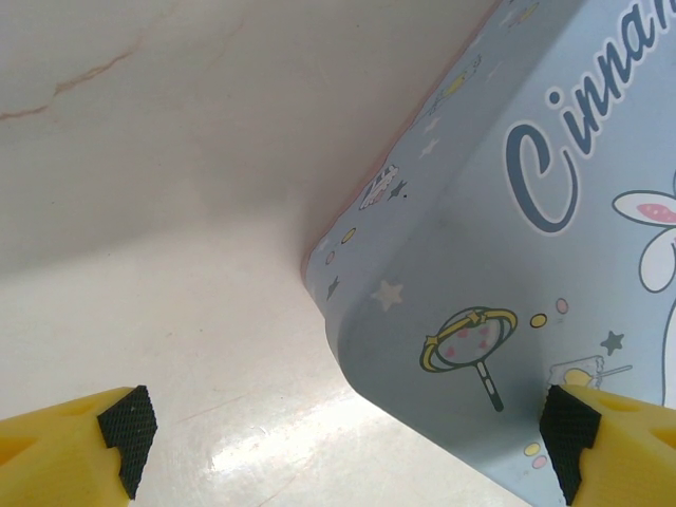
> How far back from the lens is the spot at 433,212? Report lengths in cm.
I'd say 9.0 cm.
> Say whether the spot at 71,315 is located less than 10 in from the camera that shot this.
yes
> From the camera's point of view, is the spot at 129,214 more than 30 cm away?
no
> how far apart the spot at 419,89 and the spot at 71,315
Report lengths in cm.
It's about 14.4 cm.
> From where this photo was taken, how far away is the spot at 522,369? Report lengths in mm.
I'd say 97 mm.
